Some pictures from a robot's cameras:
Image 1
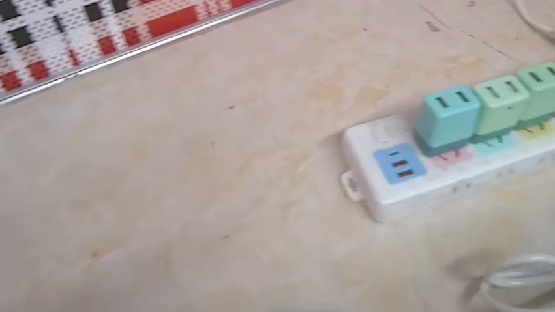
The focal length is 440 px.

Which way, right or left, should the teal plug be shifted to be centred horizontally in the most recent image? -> left
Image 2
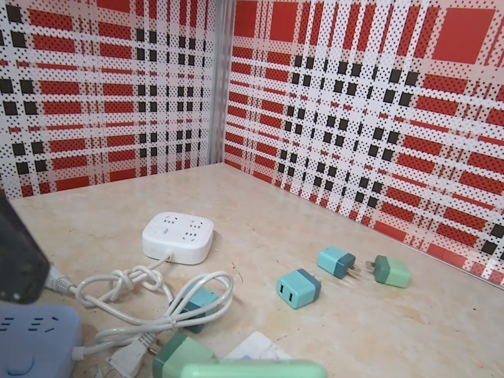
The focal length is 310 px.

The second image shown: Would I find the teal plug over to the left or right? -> right
